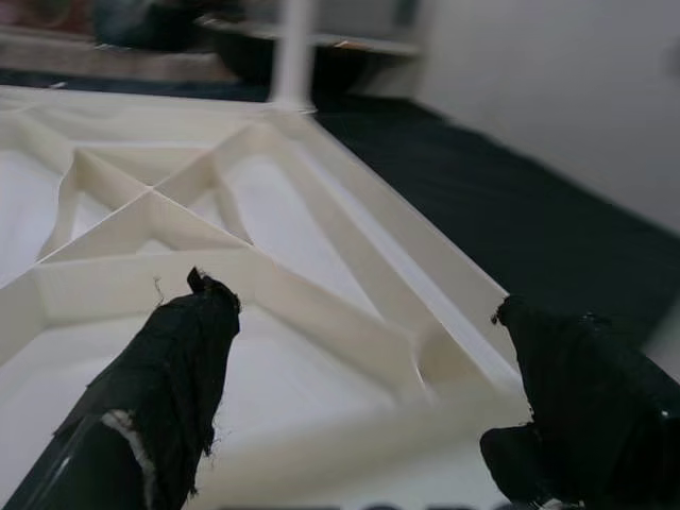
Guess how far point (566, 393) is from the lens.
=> approximately 8 cm
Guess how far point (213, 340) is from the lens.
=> approximately 9 cm
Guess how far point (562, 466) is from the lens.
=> approximately 8 cm
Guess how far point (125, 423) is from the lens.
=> approximately 6 cm
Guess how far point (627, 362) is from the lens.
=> approximately 7 cm
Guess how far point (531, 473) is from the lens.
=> approximately 8 cm
